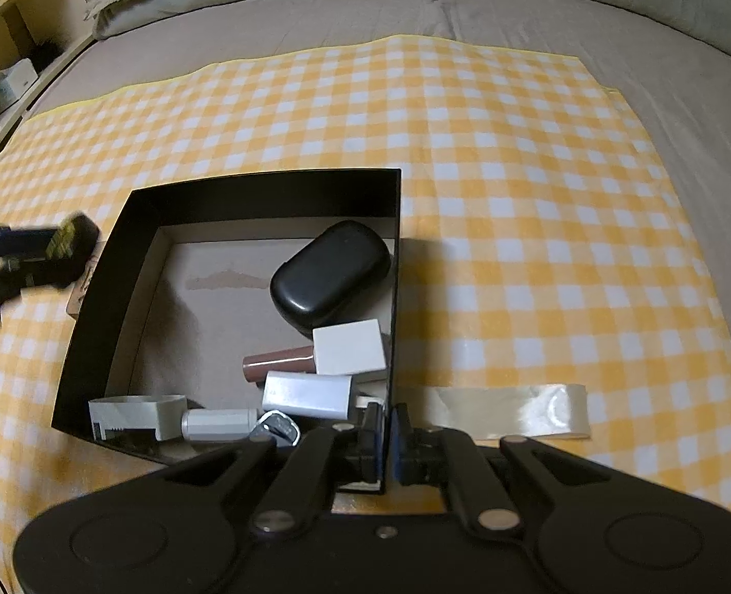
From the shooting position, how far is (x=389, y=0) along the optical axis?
51.7 centimetres

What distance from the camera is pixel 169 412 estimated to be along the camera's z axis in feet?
0.611

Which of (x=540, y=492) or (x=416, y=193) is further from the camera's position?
(x=416, y=193)

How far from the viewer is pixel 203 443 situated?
0.644 feet

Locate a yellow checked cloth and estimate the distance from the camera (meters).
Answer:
(536,217), 0.271 meters

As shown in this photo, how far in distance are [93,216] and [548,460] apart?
0.447 metres

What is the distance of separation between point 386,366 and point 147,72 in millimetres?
629

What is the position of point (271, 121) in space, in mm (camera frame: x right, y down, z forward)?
(-100, -184, 362)

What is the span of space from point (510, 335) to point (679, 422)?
0.467 feet

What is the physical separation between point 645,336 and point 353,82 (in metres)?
0.373

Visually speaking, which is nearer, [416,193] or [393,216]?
[393,216]

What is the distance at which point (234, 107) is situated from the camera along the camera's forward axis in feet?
1.270

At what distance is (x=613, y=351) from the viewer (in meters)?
0.214

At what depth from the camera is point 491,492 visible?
6.1 centimetres

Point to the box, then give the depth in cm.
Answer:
(99,289), 21.1 cm

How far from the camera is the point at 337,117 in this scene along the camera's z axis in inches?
13.73

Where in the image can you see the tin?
(73,235)

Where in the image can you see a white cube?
(348, 348)

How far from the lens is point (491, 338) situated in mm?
229

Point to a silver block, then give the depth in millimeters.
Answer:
[307, 396], 188 millimeters

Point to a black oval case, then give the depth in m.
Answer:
(330, 276), 0.228 m

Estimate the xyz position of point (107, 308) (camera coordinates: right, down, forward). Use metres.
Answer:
(-0.177, 0.005, 0.218)

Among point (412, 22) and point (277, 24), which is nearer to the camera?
point (412, 22)
